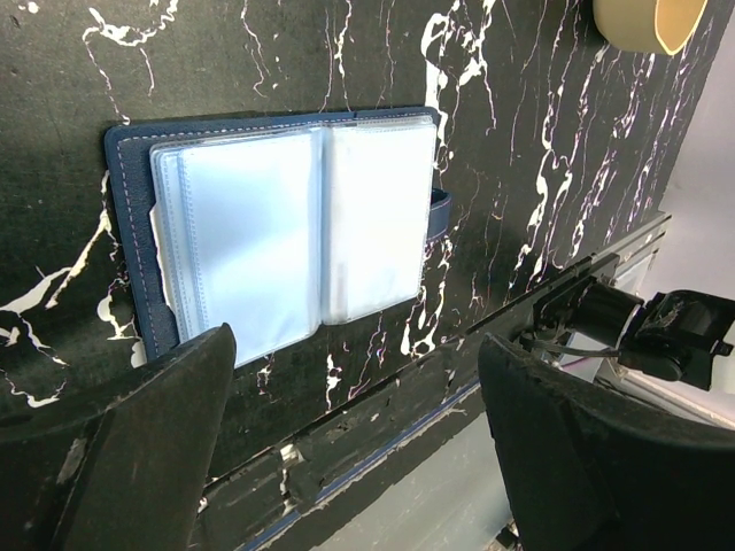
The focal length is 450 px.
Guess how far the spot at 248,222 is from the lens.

Roughly 17.1 centimeters.

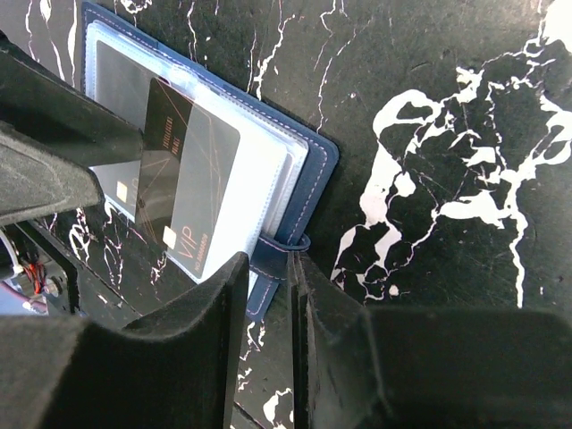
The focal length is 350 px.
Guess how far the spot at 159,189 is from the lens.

Roughly 17.7 centimeters.

